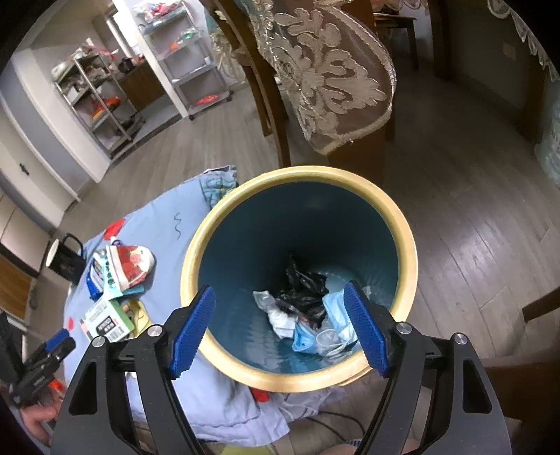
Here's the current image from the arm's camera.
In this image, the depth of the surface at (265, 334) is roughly 36 cm.
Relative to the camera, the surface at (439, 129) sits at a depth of 61 cm.
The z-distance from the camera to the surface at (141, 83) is 224 cm.
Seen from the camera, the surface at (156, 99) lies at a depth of 258 cm.
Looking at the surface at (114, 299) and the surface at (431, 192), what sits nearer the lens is the surface at (114, 299).
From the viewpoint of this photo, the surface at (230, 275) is 31 cm away.
